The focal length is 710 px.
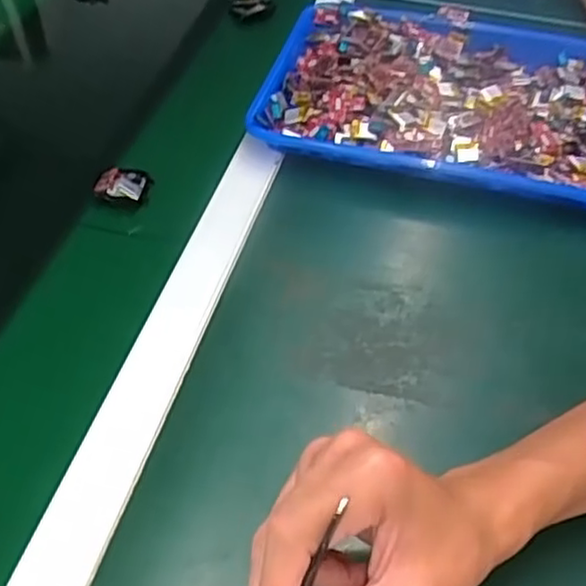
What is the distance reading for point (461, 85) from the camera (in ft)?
2.184

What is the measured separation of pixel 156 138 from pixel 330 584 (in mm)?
759

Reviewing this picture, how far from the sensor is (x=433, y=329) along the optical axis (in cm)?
48.6

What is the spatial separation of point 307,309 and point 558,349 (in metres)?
0.172

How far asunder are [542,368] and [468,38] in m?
0.393

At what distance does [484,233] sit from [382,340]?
0.152 meters

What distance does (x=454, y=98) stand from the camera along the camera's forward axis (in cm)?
65.1

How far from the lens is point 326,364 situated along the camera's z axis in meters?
0.463

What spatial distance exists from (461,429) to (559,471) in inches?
3.73

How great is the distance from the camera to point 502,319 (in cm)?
49.5

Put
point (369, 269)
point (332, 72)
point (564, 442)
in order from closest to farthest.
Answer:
1. point (564, 442)
2. point (369, 269)
3. point (332, 72)

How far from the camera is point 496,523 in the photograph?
1.073 ft

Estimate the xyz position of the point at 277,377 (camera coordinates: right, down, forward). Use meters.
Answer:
(-0.010, 0.055, 0.451)

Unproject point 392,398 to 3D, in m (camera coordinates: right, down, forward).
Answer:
(0.063, 0.067, 0.448)

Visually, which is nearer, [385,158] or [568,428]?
[568,428]

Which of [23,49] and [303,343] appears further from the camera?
[23,49]

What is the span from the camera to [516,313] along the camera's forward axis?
1.640 feet

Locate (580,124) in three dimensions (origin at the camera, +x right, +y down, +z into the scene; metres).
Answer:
(0.251, -0.146, 0.630)

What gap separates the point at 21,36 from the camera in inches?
81.73

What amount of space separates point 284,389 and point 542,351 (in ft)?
0.588

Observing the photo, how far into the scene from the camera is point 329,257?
52.9 cm

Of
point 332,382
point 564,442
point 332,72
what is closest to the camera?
point 564,442

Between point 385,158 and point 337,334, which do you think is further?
point 385,158
